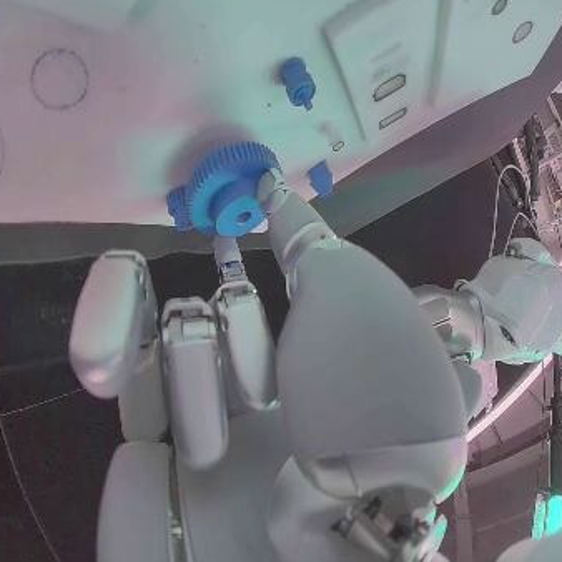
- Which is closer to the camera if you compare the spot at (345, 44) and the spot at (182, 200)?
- the spot at (345, 44)
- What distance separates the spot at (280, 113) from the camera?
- 121 mm
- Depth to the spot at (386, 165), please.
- 258 mm
